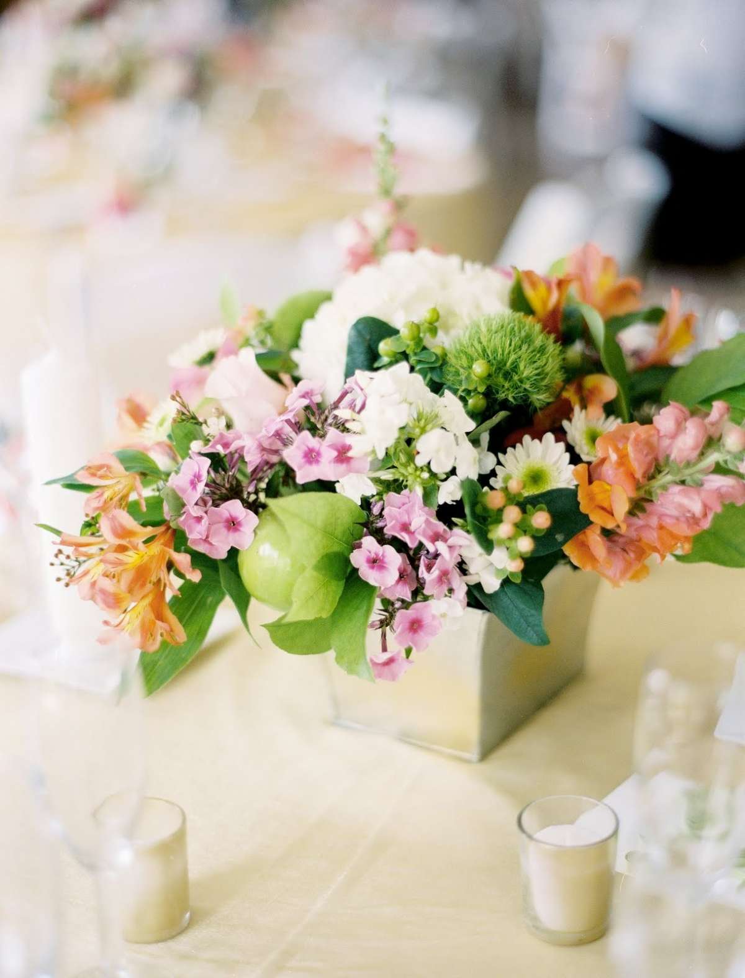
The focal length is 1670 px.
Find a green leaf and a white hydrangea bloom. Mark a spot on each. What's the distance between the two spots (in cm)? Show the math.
Green leaf: pixel (195, 629), depth ~ 90.5 cm
White hydrangea bloom: pixel (397, 305), depth ~ 91.0 cm
Difference in the image plane ~ 20.8 cm
Depth difference = 91.0 - 90.5 = 0.5 cm
Total distance = sqrt(difference in the image plane**2 + depth difference**2) = sqrt(20.8**2 + 0.5**2) = 20.8 cm
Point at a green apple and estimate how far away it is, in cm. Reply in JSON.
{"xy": [270, 564], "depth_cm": 86.1}
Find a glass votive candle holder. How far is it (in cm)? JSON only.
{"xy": [568, 867], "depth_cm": 79.6}
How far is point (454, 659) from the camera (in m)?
0.920
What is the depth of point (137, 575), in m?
0.828
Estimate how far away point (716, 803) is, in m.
0.778
